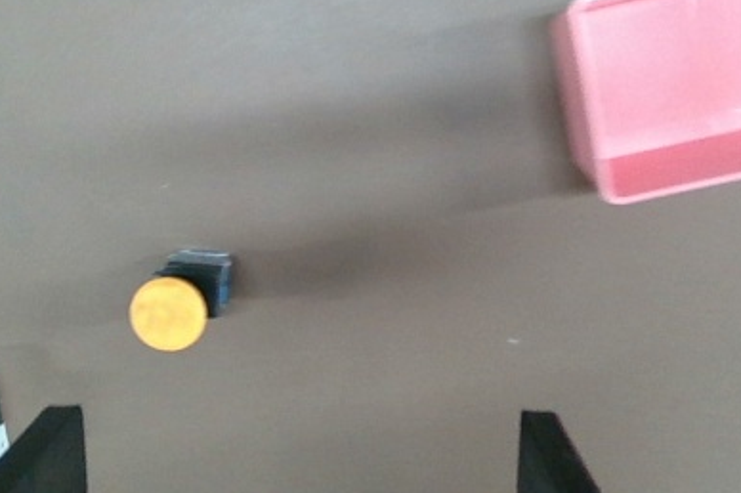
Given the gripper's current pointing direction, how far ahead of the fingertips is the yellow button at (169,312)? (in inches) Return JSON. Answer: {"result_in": 8.3}
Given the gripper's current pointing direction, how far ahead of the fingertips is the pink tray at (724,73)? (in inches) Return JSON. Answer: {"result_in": 11.3}
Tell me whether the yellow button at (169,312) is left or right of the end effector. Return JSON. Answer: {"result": "left"}
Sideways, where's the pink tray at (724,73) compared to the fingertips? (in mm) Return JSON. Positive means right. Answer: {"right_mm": 234}
